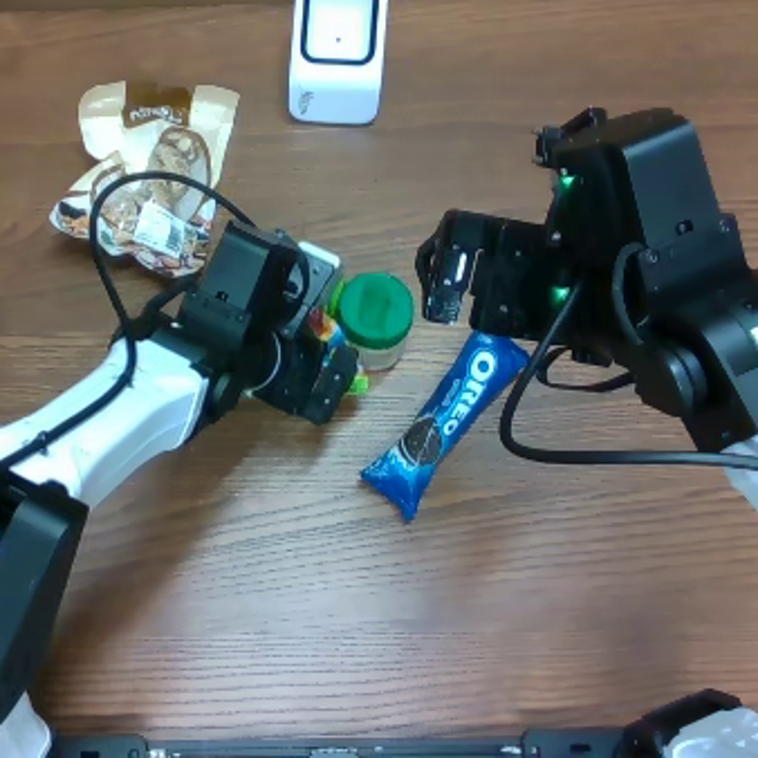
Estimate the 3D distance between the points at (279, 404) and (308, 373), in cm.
3.6
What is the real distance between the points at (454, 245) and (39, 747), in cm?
41.8
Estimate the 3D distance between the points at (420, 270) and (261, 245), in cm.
10.8
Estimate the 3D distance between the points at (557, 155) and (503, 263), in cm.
10.1
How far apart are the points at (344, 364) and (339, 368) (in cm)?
0.5
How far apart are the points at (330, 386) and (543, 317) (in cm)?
27.2
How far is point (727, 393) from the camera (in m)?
0.419
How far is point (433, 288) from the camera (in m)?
0.604
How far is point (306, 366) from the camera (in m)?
0.810
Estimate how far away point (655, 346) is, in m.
0.442
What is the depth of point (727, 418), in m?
0.427
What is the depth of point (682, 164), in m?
0.460
